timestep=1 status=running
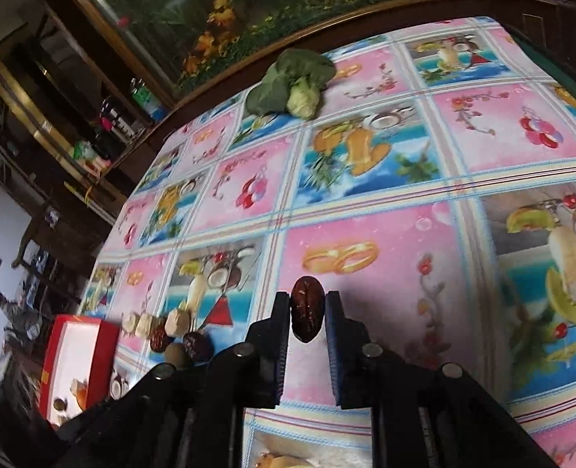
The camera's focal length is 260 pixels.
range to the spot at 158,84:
45.4 in
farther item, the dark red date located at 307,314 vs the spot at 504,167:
The spot at 504,167
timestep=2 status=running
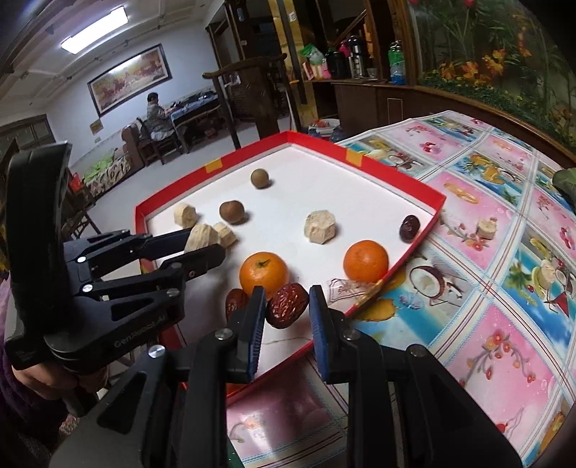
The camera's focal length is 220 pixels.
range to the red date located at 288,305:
4.5 in
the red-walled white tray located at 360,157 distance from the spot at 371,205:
2.7 in
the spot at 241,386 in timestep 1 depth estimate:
2.6 in
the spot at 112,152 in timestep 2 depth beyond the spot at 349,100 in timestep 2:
78.5 in
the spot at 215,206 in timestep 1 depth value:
11.6 in
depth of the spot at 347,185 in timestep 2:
9.4 in
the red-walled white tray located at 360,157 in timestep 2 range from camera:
9.5 in
